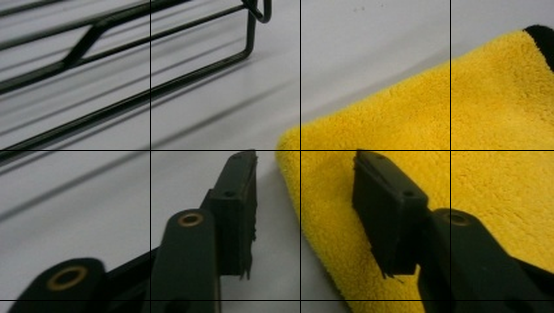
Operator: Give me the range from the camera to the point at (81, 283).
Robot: 2.0 inches
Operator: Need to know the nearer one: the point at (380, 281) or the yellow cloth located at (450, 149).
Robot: The point at (380, 281)
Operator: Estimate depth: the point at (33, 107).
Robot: 5.0 inches
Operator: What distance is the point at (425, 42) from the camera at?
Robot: 6.8 inches
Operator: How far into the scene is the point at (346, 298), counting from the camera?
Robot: 3.6 inches
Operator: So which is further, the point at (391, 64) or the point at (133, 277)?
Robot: The point at (391, 64)
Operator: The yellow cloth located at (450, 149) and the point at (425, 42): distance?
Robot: 3.7 inches
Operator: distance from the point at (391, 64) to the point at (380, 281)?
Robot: 4.8 inches
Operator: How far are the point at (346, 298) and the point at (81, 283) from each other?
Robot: 2.9 inches
